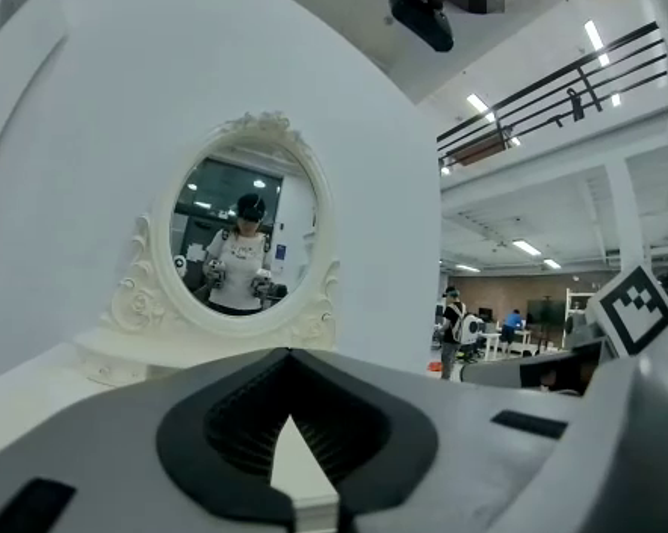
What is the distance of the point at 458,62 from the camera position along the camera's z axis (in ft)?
11.50

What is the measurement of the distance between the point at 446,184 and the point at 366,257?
11.463 ft

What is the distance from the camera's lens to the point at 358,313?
826 mm

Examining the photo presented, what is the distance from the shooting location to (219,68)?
0.57 meters

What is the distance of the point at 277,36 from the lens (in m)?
0.68

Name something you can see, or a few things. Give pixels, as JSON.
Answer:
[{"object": "mirror", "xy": [244, 249]}]

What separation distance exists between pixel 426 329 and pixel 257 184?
952mm

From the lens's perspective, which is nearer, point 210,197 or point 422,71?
point 210,197

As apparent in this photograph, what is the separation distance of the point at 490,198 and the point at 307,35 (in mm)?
3190

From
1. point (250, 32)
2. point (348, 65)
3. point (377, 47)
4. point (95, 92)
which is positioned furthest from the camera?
point (377, 47)

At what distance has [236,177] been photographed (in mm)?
631

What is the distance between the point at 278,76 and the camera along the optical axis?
2.231 feet

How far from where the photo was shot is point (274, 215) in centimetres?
69.4

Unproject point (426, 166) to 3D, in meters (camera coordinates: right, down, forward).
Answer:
(0.494, -0.500, 1.103)

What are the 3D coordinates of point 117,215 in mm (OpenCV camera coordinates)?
(-594, -130, 448)

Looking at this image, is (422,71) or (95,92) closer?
(95,92)

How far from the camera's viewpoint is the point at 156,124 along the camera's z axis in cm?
48.6

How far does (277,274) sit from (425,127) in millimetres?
1152
